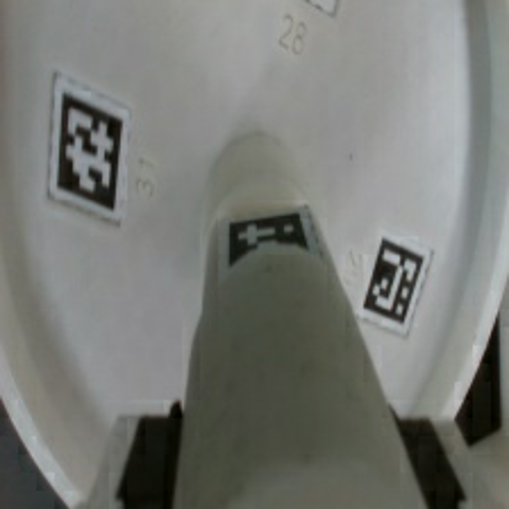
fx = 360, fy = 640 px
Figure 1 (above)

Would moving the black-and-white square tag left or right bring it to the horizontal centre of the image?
right
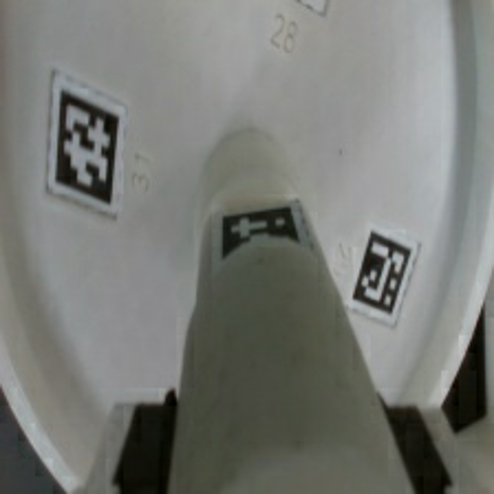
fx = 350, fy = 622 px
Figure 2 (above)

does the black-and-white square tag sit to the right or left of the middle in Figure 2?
left
